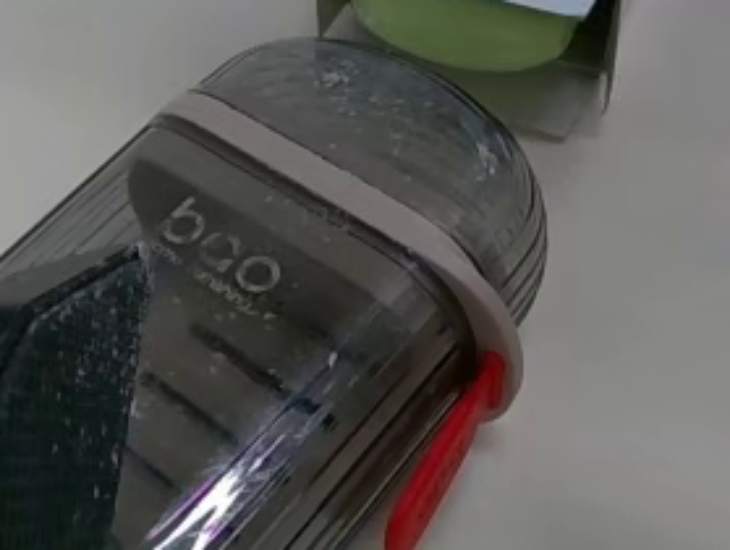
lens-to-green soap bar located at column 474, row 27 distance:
20 cm
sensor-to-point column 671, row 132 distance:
21 cm
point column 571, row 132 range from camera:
21 cm
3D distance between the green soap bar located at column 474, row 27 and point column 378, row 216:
6 cm
